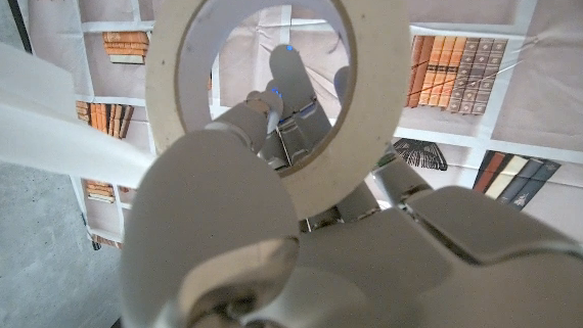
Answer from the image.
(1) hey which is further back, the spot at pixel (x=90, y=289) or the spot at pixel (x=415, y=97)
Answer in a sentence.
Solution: Comparing the spot at pixel (x=90, y=289) with the spot at pixel (x=415, y=97), the object at greater depth is the spot at pixel (x=90, y=289).
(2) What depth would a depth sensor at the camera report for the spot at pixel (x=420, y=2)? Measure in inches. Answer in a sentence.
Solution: The range from the camera to the spot at pixel (x=420, y=2) is 14.9 in.
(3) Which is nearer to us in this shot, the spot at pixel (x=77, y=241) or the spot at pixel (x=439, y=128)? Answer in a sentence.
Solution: Out of the spot at pixel (x=77, y=241) and the spot at pixel (x=439, y=128), closest to the camera is the spot at pixel (x=439, y=128).
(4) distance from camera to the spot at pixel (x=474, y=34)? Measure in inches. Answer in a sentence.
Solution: As far as I can tell, the spot at pixel (x=474, y=34) is 14.7 in from the camera.
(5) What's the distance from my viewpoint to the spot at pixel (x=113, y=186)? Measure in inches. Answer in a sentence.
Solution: The spot at pixel (x=113, y=186) is at a depth of 27.1 in.
